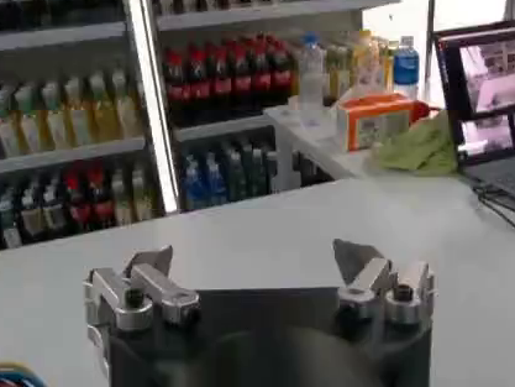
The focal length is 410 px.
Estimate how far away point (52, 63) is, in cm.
151.7
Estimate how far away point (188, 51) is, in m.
1.471
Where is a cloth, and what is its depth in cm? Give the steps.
Position in the image: (418, 152)
Endpoints: (373, 157), (452, 141)
Size in the image = sqrt((452 - 373)^2 + (157 - 141)^2) = 81 px
Real size: about 14.0 cm
Depth = focal length * real size / size in the image = 410 * 14.0 / 81 = 70.9 cm
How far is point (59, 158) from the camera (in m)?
1.290
